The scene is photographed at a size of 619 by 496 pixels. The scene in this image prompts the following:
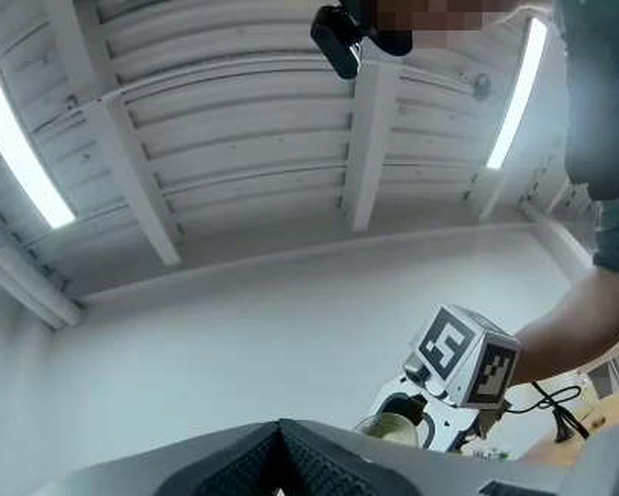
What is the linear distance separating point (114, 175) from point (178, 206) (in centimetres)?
53.3

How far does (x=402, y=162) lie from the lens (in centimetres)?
186.6

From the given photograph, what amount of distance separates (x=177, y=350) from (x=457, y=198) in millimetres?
2981

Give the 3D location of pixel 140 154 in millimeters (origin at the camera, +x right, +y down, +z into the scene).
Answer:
(-1030, -642, 1220)

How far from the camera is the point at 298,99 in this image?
1399mm

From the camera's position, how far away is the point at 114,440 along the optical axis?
803mm

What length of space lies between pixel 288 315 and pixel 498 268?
1993 millimetres

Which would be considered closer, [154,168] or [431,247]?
[154,168]

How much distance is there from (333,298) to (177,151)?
148.4 centimetres

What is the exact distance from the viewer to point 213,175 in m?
1.532

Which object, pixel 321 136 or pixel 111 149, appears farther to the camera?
pixel 321 136

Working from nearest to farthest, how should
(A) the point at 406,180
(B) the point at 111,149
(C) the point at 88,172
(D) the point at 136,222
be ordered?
(B) the point at 111,149 < (C) the point at 88,172 < (D) the point at 136,222 < (A) the point at 406,180

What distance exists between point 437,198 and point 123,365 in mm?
3152

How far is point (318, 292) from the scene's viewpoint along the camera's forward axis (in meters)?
1.687

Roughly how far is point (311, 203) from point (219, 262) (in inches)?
34.62

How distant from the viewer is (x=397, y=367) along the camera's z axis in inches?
49.39

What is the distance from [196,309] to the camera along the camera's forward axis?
1.583m

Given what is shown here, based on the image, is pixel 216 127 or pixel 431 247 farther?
pixel 431 247

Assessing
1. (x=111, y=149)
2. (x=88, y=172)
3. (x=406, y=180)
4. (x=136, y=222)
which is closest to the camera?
(x=111, y=149)

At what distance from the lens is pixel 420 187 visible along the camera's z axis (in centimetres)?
209.3

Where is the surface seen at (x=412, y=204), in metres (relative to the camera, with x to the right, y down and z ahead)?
(1.005, -0.445, 2.205)

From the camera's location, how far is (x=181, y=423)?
96.3 centimetres

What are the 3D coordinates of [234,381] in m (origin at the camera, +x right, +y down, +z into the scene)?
(-0.455, 0.809, 1.191)
